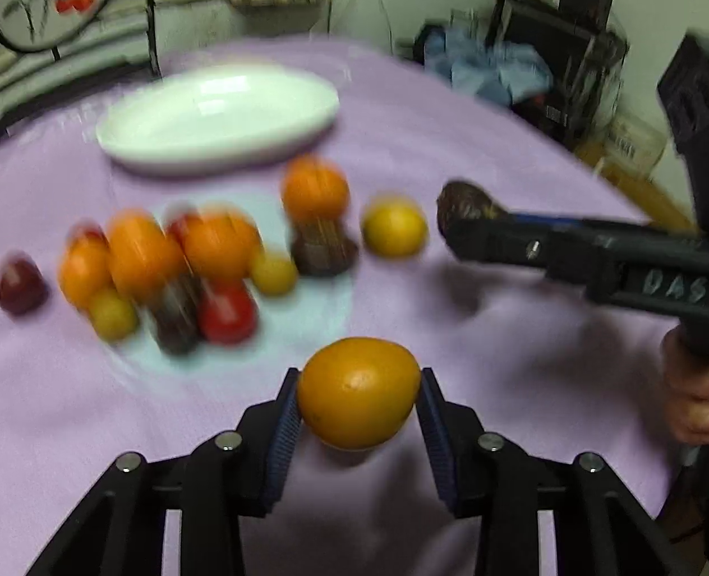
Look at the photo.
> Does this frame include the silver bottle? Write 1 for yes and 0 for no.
0
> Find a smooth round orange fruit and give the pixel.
(359,392)
